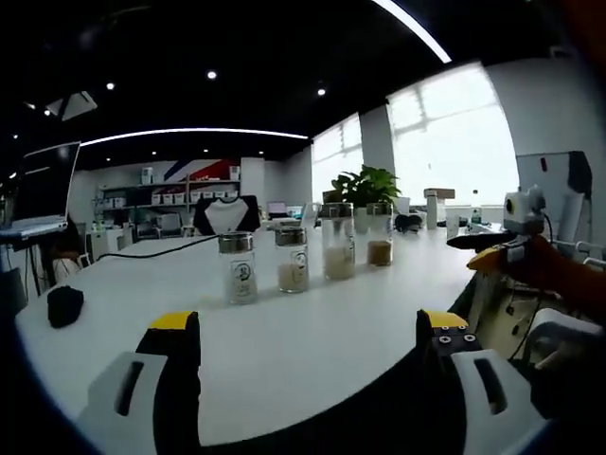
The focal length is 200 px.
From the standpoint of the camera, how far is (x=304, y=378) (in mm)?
106

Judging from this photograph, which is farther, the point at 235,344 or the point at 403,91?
the point at 403,91

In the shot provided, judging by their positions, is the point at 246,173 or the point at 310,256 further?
the point at 246,173

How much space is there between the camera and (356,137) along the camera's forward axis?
329.2 centimetres

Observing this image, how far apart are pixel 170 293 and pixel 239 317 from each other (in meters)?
0.138

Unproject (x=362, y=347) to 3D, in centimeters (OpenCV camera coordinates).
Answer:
(4.3, 9.9, 13.8)

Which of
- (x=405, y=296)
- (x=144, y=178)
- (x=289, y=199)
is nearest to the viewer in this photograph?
(x=405, y=296)

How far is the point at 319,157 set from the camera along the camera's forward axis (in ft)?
14.239

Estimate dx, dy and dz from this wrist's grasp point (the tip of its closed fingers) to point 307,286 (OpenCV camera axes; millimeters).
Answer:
(-1, 37, 155)

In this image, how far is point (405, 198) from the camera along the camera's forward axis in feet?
4.713

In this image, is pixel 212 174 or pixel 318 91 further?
pixel 212 174

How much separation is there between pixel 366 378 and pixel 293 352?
63 millimetres

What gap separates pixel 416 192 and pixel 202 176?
5016 millimetres

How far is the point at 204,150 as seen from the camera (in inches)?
183.81

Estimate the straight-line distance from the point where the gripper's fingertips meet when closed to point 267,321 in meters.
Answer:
0.089

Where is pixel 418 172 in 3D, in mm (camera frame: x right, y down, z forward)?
(1443, -721, 2302)

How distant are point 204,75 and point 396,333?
3.456 metres

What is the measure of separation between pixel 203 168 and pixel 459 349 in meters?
5.823

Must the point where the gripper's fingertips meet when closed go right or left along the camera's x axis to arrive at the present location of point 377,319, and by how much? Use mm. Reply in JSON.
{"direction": "right", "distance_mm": 72}

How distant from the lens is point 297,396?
0.088 metres

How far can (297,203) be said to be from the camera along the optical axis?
205.02 inches

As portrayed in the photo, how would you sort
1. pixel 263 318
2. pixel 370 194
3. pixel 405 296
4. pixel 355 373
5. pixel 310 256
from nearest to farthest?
pixel 355 373, pixel 263 318, pixel 405 296, pixel 310 256, pixel 370 194

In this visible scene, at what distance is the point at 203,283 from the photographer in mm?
289

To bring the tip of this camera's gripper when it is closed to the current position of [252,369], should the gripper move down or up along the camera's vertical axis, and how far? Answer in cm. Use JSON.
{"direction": "down", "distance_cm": 5.3}

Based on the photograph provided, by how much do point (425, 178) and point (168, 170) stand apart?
5845mm

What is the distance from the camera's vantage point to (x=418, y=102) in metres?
2.079

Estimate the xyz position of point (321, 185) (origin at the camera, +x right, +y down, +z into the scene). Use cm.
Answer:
(26.2, -90.0, 431.4)
